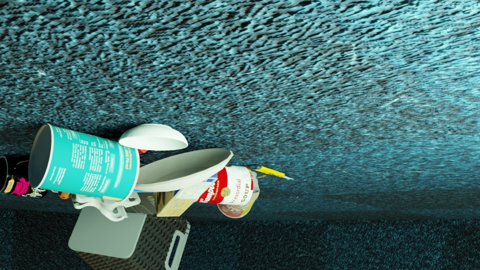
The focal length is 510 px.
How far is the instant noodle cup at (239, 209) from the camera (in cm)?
131.6
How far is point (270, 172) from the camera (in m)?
1.14
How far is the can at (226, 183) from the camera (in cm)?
107.9
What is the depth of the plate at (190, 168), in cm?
85.9
